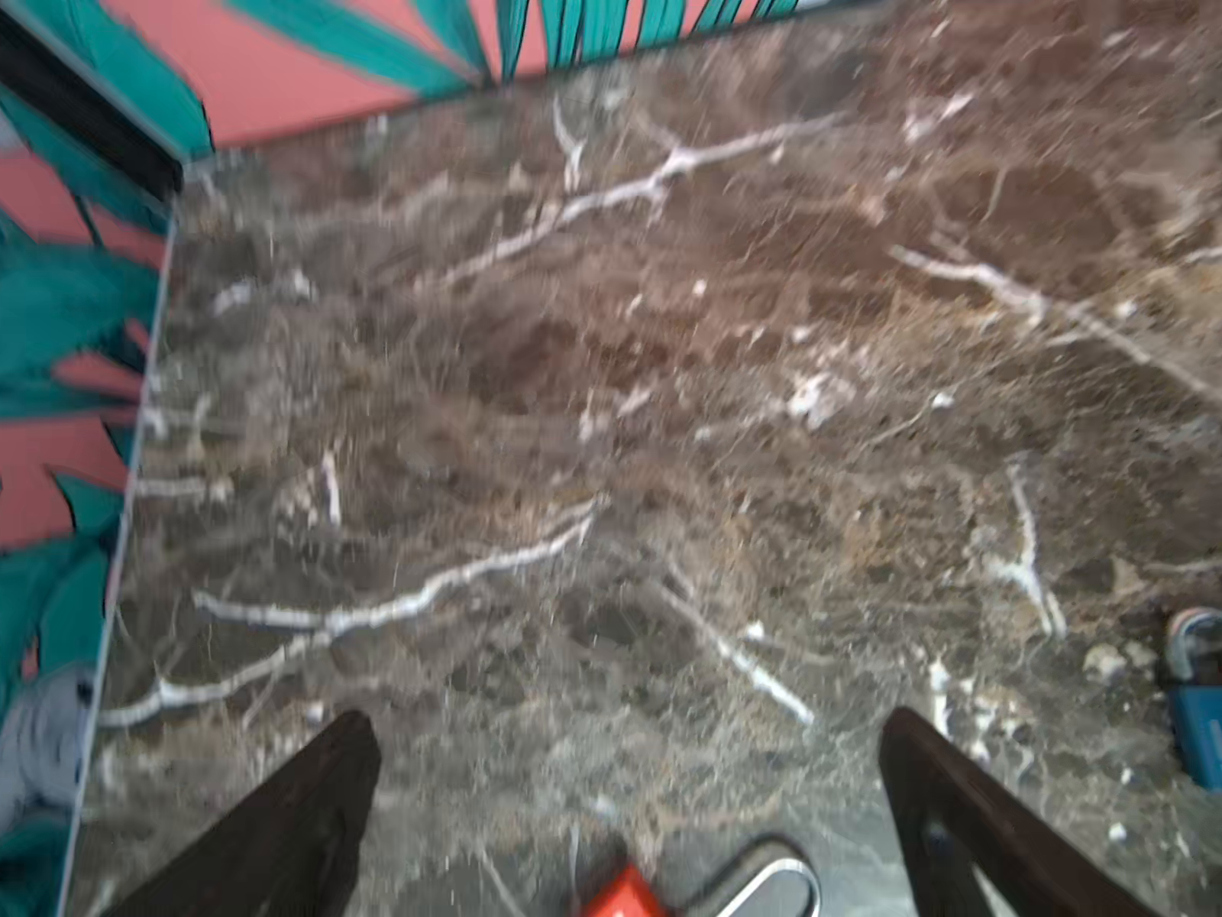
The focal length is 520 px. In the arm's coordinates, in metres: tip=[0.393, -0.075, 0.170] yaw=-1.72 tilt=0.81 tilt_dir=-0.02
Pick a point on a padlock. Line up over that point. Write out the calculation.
Padlock: at (1214, 711)
Where the gripper would land: (662, 674)
Offset right in the image: about 0.213 m
Offset up in the image: about -0.011 m
Image right, in the arm's axes = (cos(yaw), sin(yaw)) = (cos(-1.72), sin(-1.72)) = (-0.149, -0.989)
Image up, in the arm's axes = (-sin(yaw), cos(yaw)) = (0.989, -0.149)
Move = offset right * image right + offset up * image up = 0.213 * (-0.149, -0.989) + (-0.011) * (0.989, -0.149) = (-0.043, -0.209) m
Target = tip + move = (0.393, -0.075) + (-0.043, -0.209) = (0.350, -0.284) m
Length of the move = sqrt((-0.043)^2 + (-0.209)^2) = 0.213 m
Lined up already (within 0.02 m)? 0.213 >= 0.02, so no
